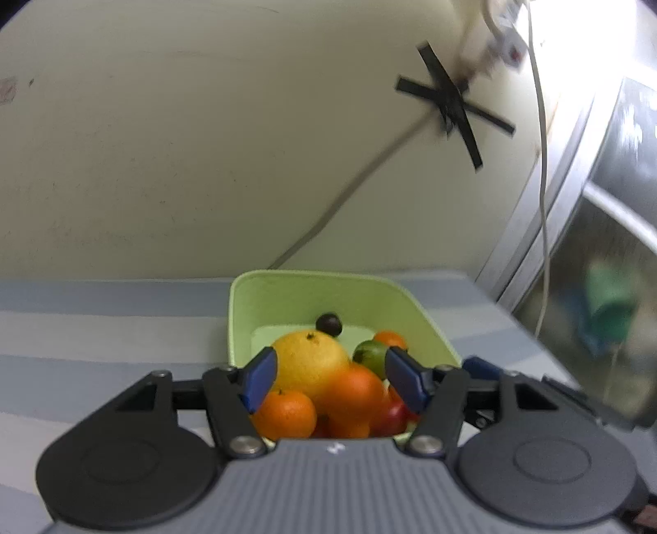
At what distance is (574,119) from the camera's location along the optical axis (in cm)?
34.5

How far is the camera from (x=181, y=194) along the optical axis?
26.1cm

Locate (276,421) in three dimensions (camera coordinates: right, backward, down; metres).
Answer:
(-0.031, -0.147, 0.072)

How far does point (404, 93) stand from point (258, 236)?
228 millimetres

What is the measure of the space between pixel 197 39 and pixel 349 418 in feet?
1.01

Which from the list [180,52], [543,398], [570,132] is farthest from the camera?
[570,132]

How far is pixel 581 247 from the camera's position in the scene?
0.41 meters

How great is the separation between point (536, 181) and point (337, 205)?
0.38 m

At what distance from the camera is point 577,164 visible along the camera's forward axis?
0.38 m

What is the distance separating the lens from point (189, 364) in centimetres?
22.0

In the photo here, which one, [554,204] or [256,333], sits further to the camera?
[554,204]

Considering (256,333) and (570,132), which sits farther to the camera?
(570,132)

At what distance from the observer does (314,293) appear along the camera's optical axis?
289mm

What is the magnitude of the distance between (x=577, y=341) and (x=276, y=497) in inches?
23.68

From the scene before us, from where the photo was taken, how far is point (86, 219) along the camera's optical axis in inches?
8.84

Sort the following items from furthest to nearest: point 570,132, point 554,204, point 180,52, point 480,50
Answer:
1. point 554,204
2. point 570,132
3. point 480,50
4. point 180,52

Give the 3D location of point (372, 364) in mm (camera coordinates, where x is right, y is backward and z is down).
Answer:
(25, -201, 55)

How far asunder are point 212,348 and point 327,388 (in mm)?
122

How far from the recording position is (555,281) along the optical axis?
0.47 m

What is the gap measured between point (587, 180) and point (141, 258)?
2.213 feet

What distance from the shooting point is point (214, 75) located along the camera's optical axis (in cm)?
20.5

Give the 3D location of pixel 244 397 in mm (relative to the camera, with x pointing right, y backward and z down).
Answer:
(-29, -88, 36)

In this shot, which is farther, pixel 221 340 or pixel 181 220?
pixel 181 220
